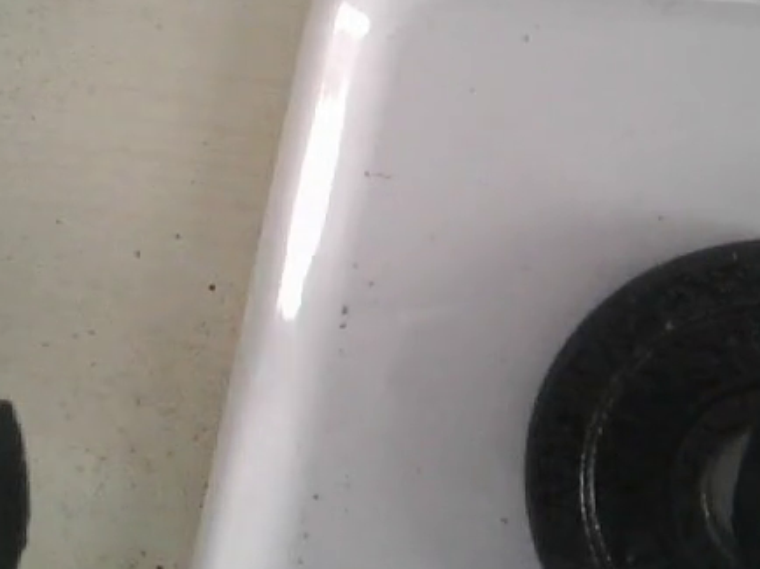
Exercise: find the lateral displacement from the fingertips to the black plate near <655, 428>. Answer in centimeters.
Right by 4.9 centimeters
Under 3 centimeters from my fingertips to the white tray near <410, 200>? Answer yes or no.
No
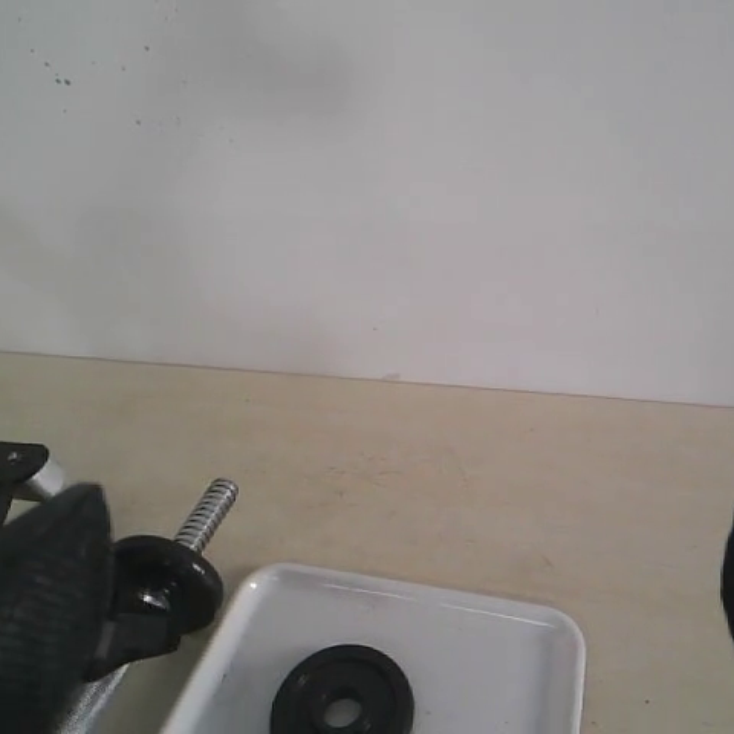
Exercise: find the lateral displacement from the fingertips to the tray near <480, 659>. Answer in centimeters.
Right by 3.8 centimeters
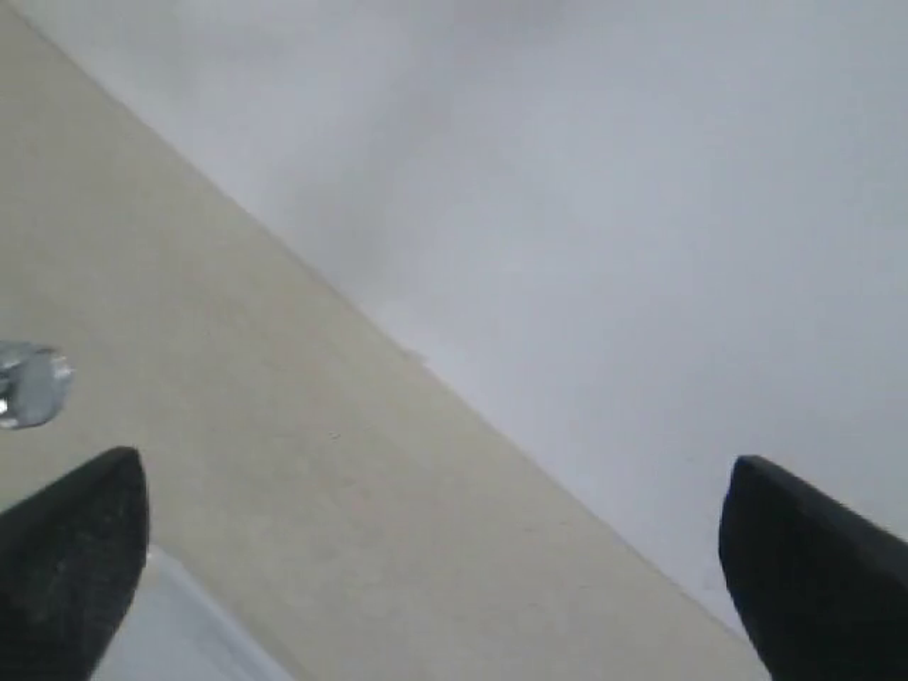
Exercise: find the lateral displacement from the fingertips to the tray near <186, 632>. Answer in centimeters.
Left by 13.5 centimeters
